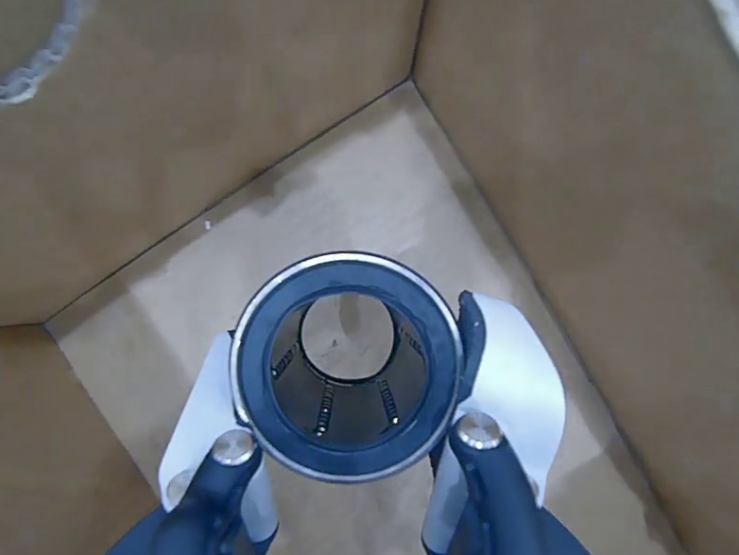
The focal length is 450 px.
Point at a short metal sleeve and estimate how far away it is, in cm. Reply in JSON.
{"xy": [344, 419], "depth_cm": 11.0}
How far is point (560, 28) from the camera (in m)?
0.103
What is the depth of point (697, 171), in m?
0.090
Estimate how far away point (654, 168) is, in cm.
10.1
